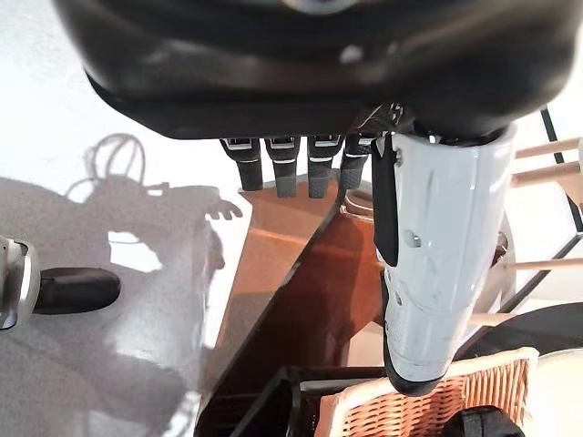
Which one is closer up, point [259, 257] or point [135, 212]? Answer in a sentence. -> Pretty sure it's point [135, 212].
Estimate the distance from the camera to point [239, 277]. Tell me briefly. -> Estimated at 480 mm.
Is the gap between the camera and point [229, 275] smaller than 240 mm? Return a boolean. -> False
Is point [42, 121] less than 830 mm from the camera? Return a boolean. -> True
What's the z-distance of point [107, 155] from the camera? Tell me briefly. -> Somewhere near 414 mm.
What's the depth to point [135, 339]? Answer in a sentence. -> I'd estimate 411 mm.
